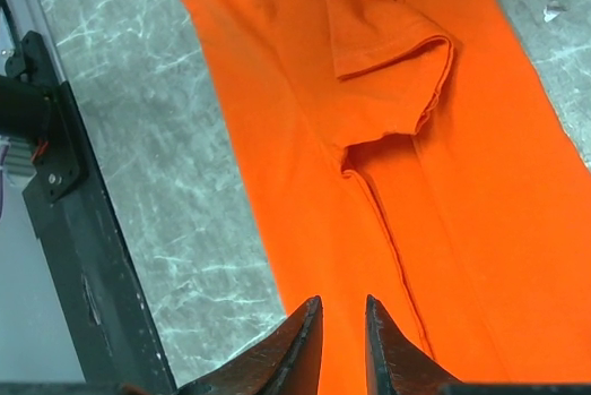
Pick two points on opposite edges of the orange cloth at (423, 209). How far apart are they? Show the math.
True size ≈ 23.3 cm
Edges: (270, 262), (578, 157)
Size in the image = √((578 − 270)² + (262 − 157)²) = 325 px
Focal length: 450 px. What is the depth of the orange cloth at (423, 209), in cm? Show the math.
Distance from the camera = focal length × true size / size in the image = 450 × 23.3 / 325 = 32.3 cm
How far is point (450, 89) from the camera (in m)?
0.288
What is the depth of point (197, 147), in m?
0.404
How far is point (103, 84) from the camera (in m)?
0.466
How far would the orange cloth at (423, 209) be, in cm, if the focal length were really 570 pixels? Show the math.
Distance from the camera = focal length × true size / size in the image = 570 × 23.3 / 325 = 40.9 cm
